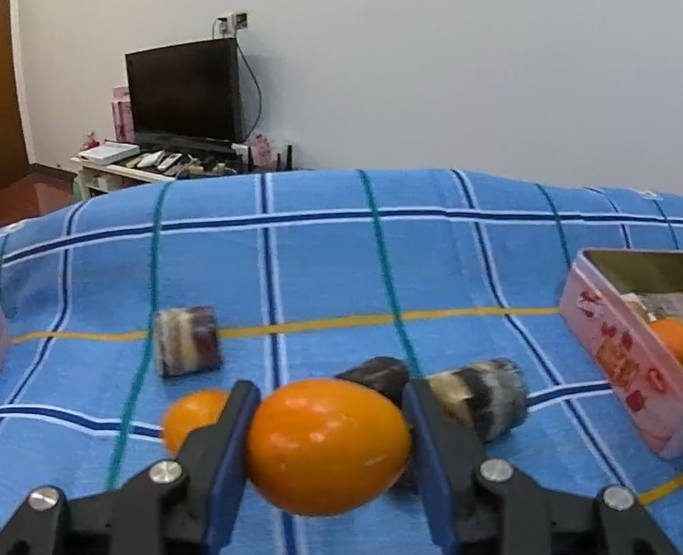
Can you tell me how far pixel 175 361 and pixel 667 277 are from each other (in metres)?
0.388

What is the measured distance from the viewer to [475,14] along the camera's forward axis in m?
1.079

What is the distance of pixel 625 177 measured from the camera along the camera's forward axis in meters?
1.047

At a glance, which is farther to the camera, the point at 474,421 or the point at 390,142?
the point at 390,142

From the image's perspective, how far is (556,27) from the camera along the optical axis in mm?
968

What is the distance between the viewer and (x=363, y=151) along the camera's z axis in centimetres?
150.5

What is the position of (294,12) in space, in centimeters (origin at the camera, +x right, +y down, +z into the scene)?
(-17.5, -102.3, 138.2)

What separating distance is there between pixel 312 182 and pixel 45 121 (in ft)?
12.723

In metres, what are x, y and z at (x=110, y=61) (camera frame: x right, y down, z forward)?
(-1.414, -1.344, 2.065)

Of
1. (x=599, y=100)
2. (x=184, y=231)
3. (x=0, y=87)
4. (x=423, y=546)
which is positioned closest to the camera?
(x=423, y=546)

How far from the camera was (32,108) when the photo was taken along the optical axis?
2.945 metres

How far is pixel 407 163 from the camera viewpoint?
144.0cm

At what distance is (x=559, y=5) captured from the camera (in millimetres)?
930

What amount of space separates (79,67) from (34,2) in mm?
1205

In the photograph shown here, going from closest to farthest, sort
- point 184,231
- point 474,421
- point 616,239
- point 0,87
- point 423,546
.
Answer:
1. point 423,546
2. point 474,421
3. point 184,231
4. point 616,239
5. point 0,87

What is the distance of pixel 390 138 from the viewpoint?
1.433 metres

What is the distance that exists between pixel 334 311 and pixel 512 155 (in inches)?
46.72

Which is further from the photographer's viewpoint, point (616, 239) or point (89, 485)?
point (616, 239)

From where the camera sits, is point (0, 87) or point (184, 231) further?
point (0, 87)

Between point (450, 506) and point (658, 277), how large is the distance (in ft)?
1.115

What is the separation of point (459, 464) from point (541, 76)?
51.88 inches

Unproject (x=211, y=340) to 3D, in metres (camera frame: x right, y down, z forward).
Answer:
(-0.068, 0.033, 0.211)

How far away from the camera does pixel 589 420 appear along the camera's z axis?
0.194 meters
